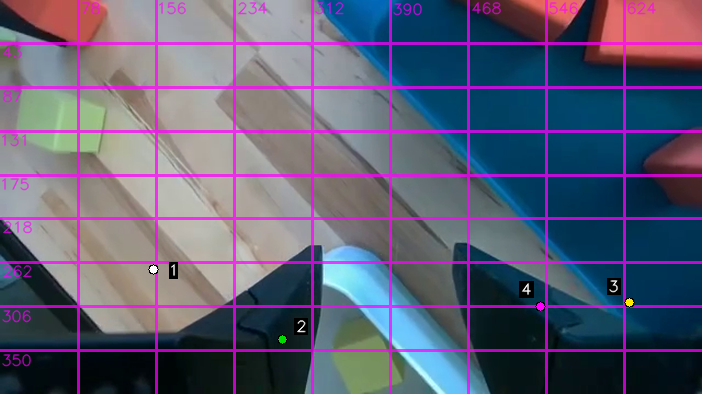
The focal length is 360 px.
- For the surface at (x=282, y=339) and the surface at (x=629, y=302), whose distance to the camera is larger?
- The surface at (x=629, y=302).
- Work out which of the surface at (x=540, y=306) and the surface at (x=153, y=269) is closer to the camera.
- The surface at (x=540, y=306).
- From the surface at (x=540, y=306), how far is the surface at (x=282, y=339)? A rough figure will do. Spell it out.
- Forty-nine millimetres.
